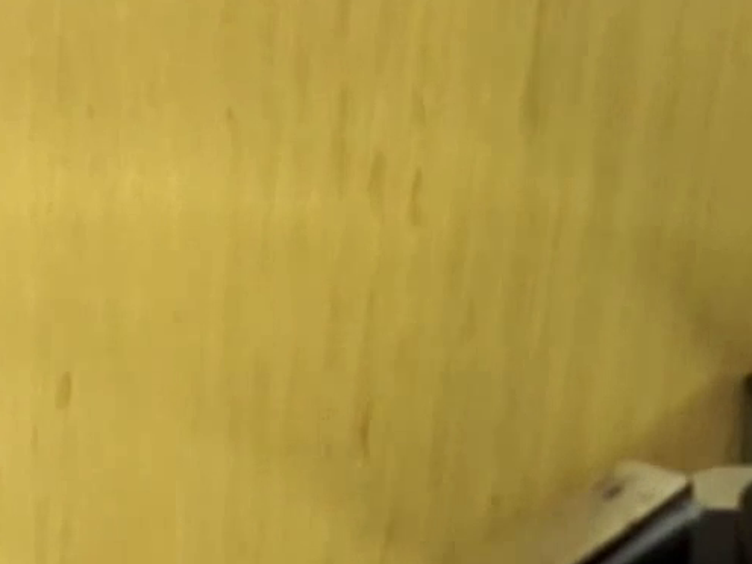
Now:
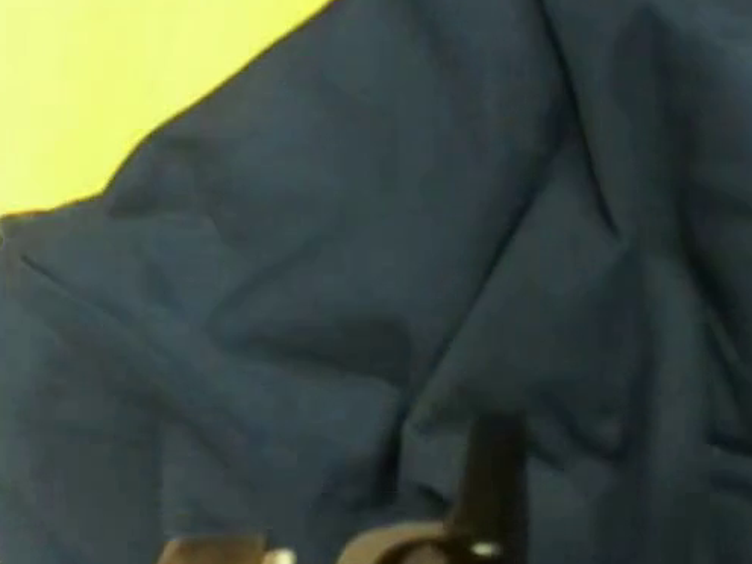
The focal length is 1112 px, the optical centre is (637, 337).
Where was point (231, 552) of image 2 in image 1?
on the gripper
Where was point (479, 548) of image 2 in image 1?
on the gripper
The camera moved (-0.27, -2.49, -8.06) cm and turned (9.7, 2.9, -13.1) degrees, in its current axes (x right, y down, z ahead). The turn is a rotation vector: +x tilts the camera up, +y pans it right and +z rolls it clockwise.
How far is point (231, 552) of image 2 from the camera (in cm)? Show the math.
Match in image 1: it moves with the camera, so can't triangulate
Depth ≈ 11.3 cm
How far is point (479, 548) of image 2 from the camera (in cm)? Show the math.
Match in image 1: it moves with the camera, so can't triangulate
Depth ≈ 12.1 cm
